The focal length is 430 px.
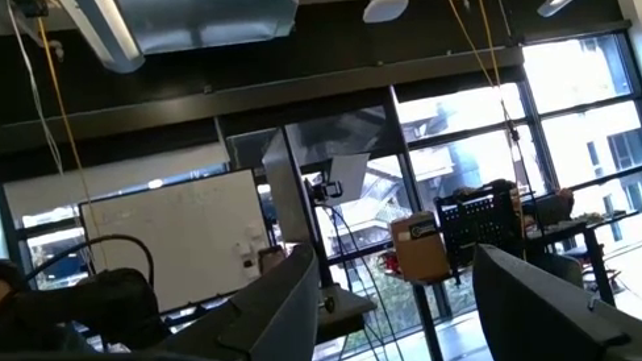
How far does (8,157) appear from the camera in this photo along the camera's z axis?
3.196m

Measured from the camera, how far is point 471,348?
116.68 inches

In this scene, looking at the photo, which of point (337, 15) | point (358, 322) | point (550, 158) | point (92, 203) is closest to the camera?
point (358, 322)

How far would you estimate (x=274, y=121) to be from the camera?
3.670 metres

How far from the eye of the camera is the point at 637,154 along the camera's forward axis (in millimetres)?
4529

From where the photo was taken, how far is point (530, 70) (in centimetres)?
442.4

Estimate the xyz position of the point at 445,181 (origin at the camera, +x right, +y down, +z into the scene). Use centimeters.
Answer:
(117.5, 0.6, 393.2)

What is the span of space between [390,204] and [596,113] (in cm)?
276.4

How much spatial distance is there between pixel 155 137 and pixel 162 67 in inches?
21.85

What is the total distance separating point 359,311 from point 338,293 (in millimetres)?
183

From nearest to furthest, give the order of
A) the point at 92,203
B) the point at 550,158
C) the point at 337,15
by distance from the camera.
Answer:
the point at 92,203 < the point at 337,15 < the point at 550,158

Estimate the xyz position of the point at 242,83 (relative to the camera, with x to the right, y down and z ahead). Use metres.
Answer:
(-0.634, -0.795, 3.607)

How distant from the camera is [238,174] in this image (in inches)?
127.26

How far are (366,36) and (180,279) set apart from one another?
102.15 inches

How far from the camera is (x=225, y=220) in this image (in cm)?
313.5

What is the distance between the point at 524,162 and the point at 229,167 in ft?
9.425

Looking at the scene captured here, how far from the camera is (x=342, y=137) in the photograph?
3.764 metres

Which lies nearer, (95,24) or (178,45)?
(95,24)

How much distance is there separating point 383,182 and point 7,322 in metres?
3.472

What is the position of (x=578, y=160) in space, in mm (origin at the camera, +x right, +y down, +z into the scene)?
(2791, -224, 4373)

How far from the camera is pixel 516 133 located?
4.215 metres

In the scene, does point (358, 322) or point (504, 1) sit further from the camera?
point (504, 1)

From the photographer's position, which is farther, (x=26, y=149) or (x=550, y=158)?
(x=550, y=158)
